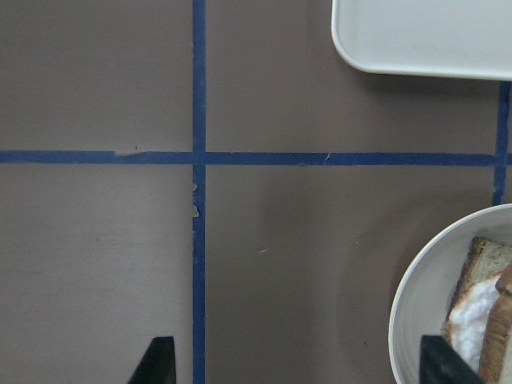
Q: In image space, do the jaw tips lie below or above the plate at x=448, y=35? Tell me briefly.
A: The jaw tips appear below the plate at x=448, y=35 in the image.
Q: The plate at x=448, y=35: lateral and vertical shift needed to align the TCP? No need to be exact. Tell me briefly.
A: Move the gripper 13 cm to the right and 17 cm up.
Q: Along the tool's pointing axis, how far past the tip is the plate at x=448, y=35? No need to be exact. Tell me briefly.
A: About 17 cm.
